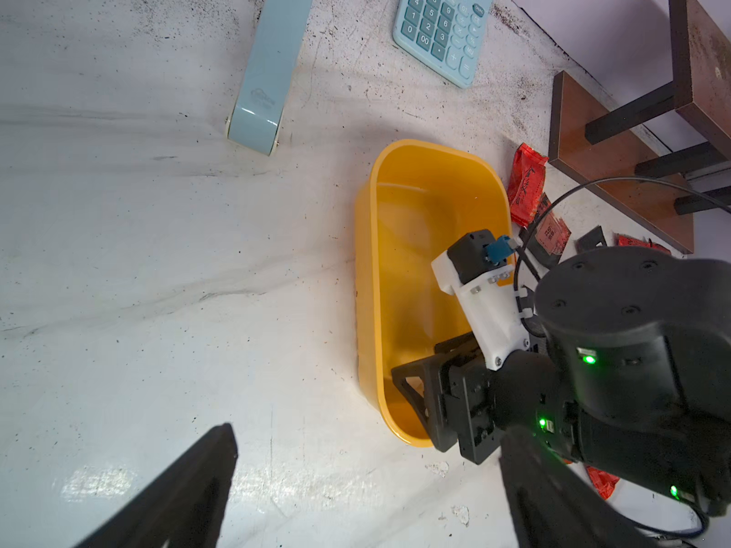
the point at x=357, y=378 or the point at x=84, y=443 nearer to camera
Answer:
point at x=84, y=443
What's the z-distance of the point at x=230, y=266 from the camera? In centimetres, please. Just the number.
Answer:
25.8
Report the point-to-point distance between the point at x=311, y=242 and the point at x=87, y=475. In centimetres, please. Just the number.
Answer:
21.8
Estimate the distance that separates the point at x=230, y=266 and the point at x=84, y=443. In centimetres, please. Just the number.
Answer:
14.3
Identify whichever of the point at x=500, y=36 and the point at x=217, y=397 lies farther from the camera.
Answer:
point at x=500, y=36
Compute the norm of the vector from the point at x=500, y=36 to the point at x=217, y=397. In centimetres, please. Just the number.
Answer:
56.3
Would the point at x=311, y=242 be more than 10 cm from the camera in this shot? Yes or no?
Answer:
yes
